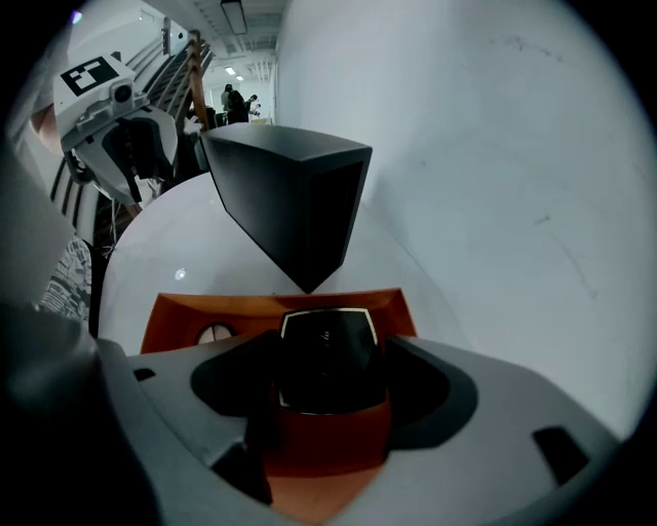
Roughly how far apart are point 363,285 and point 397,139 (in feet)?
0.78

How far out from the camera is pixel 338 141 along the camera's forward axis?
8.9 cm

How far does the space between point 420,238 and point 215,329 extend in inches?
11.21

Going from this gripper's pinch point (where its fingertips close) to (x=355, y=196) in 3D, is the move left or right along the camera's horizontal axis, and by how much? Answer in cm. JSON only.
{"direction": "right", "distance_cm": 2.8}

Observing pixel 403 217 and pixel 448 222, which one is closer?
pixel 448 222

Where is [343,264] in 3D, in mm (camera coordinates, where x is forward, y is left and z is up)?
(209, -18, -5)

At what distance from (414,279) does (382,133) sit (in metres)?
0.26

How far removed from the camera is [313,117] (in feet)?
1.62

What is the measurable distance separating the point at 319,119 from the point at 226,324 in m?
0.67

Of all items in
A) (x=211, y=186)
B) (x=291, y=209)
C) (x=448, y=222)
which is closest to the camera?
(x=291, y=209)

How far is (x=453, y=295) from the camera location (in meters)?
0.18

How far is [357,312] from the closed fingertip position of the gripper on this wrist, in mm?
31

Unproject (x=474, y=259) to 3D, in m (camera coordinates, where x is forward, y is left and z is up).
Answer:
(0.141, -0.167, 0.001)

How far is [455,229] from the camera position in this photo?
0.16 m

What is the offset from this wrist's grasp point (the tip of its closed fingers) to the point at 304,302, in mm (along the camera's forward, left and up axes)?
(20, 15, 18)

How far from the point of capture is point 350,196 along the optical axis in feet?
0.39

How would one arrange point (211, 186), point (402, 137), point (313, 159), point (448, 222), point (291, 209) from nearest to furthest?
1. point (313, 159)
2. point (291, 209)
3. point (448, 222)
4. point (402, 137)
5. point (211, 186)

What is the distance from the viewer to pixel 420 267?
0.22 metres

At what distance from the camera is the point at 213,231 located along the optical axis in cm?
23.3

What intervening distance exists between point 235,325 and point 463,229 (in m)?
0.28

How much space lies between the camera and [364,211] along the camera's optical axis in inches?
11.44

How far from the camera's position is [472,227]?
0.448ft

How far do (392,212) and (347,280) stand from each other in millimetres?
160

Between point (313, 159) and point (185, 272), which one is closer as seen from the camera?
point (313, 159)

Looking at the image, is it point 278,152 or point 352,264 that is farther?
point 352,264

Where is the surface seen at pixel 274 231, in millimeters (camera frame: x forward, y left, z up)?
(131, 49, 26)

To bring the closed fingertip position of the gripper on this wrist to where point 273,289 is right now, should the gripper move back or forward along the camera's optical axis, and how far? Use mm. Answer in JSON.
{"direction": "forward", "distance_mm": 74}
